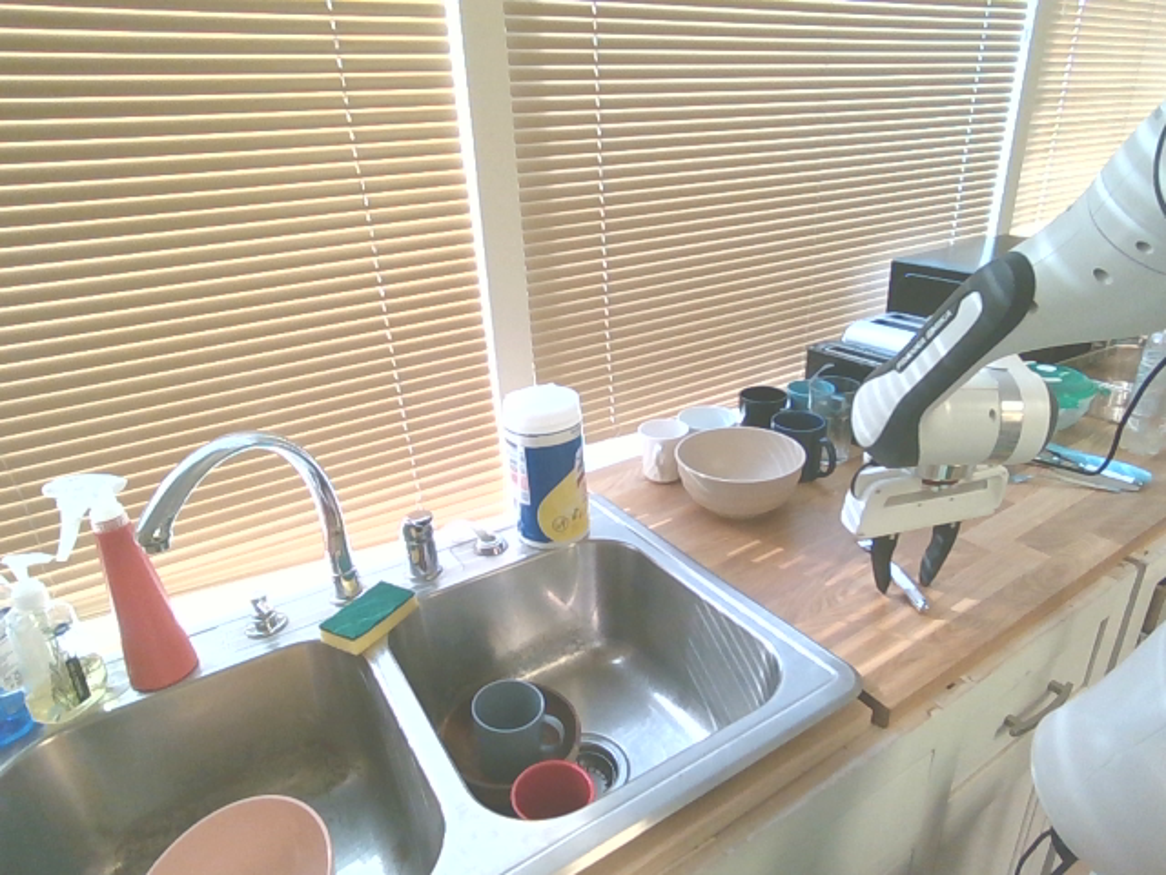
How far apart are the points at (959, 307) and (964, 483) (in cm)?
33.4
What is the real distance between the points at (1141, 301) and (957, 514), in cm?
41.6
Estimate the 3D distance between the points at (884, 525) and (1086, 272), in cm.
39.4
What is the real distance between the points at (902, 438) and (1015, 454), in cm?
11.4
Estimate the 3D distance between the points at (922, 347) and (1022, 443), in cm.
15.0
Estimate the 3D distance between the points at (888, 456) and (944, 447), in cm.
4.9
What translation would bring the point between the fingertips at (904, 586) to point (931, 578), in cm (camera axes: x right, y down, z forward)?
3.3, -0.9, -0.2
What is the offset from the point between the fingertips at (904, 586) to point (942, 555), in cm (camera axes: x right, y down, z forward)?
3.7, -4.2, -2.1
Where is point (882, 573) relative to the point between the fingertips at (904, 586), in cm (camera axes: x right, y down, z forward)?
-4.2, -2.3, -3.7
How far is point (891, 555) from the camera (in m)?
0.852
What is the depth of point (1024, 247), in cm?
53.0
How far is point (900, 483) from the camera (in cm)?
79.8
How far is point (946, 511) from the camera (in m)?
0.836
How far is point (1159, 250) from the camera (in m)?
0.444
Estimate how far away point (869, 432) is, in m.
0.680
